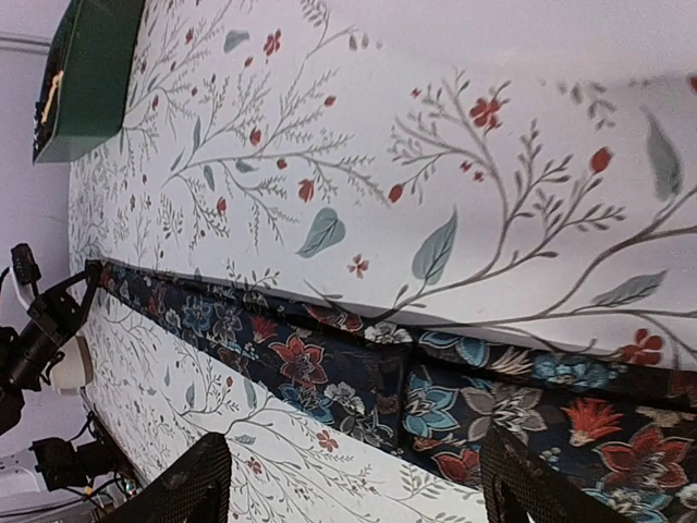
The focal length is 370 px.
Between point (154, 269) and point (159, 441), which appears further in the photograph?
point (159, 441)

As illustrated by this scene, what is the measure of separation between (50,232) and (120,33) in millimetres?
483

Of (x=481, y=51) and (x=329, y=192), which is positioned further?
(x=329, y=192)

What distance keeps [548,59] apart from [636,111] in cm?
3.8

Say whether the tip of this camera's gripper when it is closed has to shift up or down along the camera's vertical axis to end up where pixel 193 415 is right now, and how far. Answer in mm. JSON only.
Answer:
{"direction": "down", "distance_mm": 85}

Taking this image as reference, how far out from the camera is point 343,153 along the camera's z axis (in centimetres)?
17.2

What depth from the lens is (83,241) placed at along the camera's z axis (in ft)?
1.607

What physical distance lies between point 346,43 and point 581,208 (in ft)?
0.439

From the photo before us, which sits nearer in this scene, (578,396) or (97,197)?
(578,396)

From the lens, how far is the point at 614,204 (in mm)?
104

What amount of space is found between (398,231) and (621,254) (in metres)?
0.090

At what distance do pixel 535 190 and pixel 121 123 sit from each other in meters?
0.427

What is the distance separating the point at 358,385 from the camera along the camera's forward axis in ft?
0.510

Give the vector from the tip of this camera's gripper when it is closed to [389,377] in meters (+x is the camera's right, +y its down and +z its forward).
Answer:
(0.015, -0.004, 0.052)

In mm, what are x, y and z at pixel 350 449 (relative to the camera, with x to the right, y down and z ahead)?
(0, 102, 182)

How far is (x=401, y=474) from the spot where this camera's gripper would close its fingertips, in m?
0.092

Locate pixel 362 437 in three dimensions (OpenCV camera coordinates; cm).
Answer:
(0.5, 8.1, 15.6)

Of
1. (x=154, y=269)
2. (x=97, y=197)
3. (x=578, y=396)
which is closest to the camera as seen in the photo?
(x=578, y=396)

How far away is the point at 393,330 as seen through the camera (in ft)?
0.503

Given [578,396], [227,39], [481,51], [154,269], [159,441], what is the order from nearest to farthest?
[578,396]
[481,51]
[227,39]
[154,269]
[159,441]

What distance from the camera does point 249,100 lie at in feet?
0.695

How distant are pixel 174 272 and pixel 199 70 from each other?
0.164m

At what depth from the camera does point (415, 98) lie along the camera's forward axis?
0.147 metres

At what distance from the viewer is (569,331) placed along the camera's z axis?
0.116 metres

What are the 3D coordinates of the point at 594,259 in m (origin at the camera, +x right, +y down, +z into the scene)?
(0.085, 0.000, 0.110)

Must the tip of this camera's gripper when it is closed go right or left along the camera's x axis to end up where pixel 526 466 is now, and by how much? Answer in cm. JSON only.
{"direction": "right", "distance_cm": 3.8}

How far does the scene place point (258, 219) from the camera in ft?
0.693
